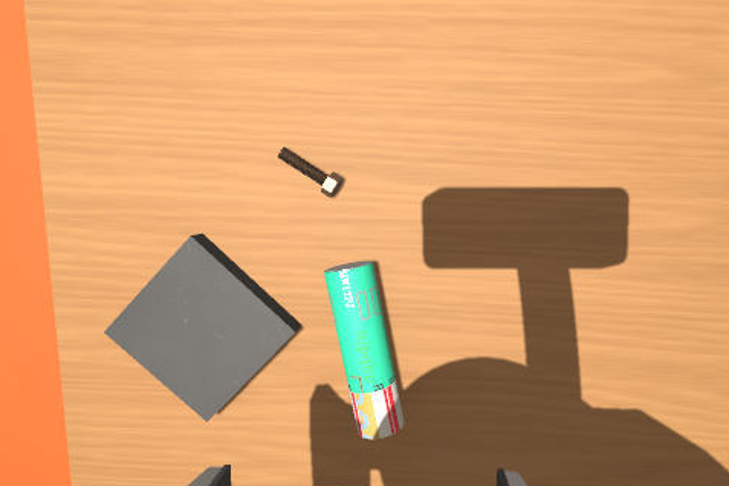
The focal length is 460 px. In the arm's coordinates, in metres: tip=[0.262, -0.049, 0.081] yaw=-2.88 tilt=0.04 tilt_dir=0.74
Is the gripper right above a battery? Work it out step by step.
Battery: pixel (364, 349)
Spot straight below the gripper: (387, 381)
Gap right in the picture ≈ -0.008 m
Gap up in the picture ≈ 0.013 m
Picture right, in the arm's axes = (cos(yaw), sin(yaw)) = (cos(-2.88), sin(-2.88)) = (-0.966, -0.259)
Picture up, in the arm's axes = (-sin(yaw), cos(yaw)) = (0.259, -0.966)
Move = gap right × picture right + gap up × picture up = -0.008 × (-0.966, -0.259) + 0.013 × (0.259, -0.966) = (0.011, -0.010) m
Target = tip + move = (0.262, -0.049) + (0.011, -0.010) = (0.273, -0.059) m
Distance to move = √(0.011² + (-0.010)²) = 0.015 m
Lined up (within 0.02 m)? 0.015 < 0.02, so yes
